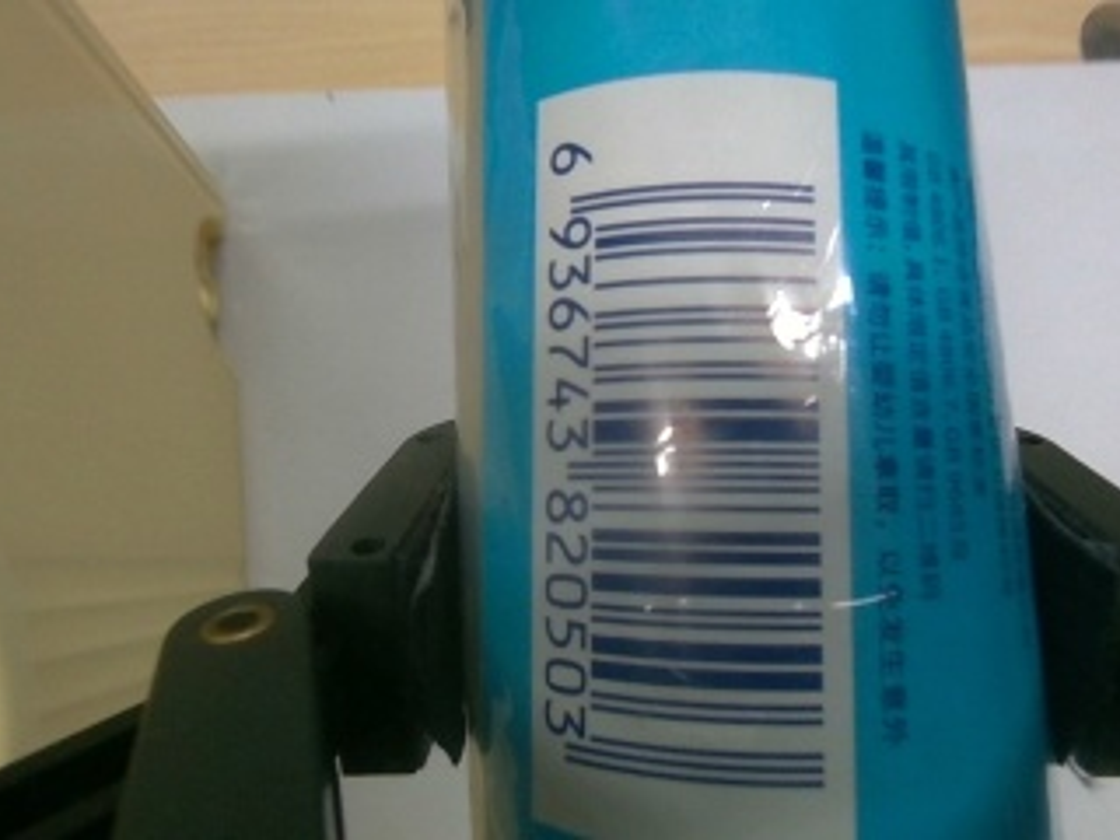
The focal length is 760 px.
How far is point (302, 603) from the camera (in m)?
0.068
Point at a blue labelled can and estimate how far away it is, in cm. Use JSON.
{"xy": [754, 663], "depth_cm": 6.1}
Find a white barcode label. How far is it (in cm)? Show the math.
Location: (691, 715)
Endpoints: (533, 455), (845, 455)
Span in pixels = 845 − 533 = 312 px
True span ≈ 2.7 cm
Depth = focal length × true span / span in pixels = 760 × 2.7 / 312 = 6.6 cm
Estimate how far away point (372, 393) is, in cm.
26.1
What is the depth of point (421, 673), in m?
0.073
